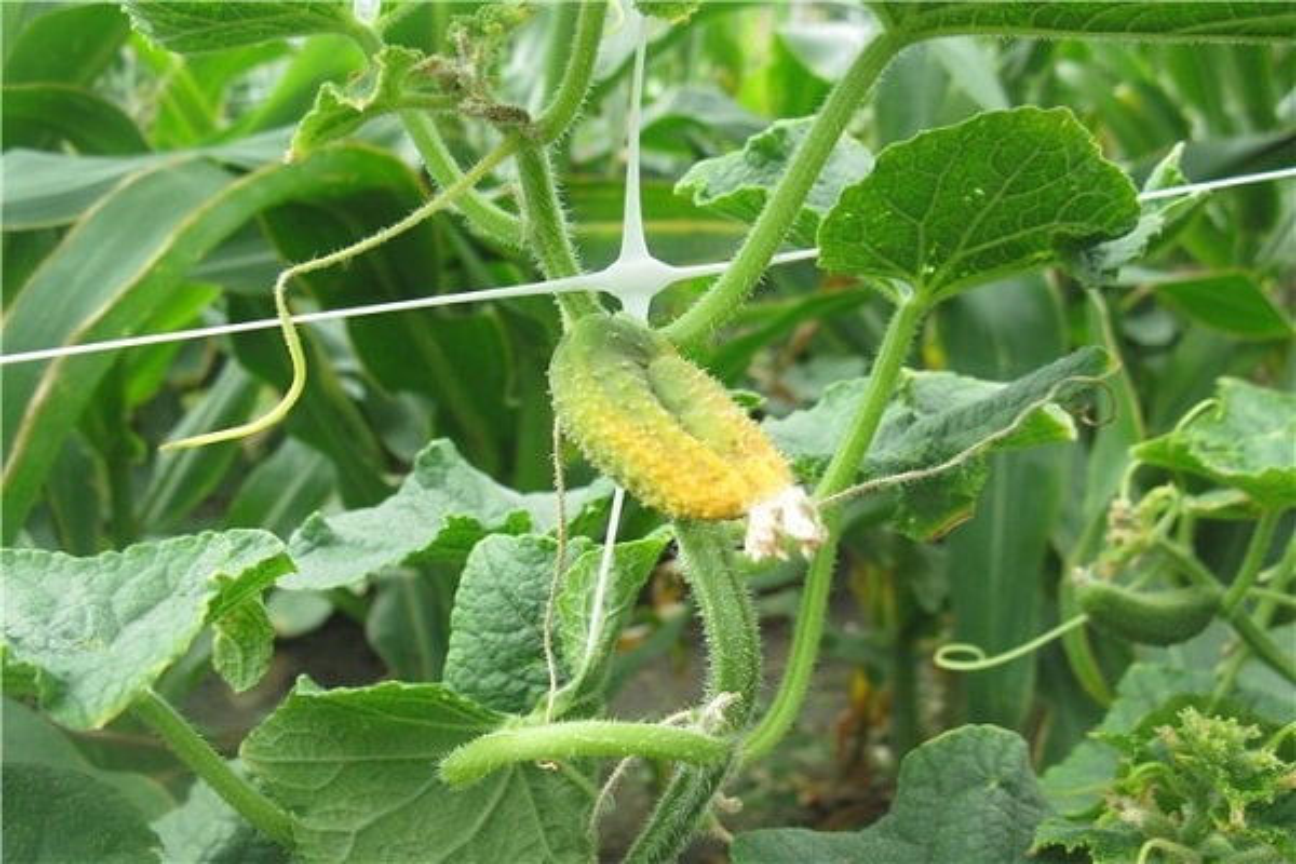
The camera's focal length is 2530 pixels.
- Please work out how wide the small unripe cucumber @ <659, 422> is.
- 30 mm
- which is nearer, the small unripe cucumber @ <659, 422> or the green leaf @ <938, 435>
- the small unripe cucumber
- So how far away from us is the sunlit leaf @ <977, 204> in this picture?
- 617 mm
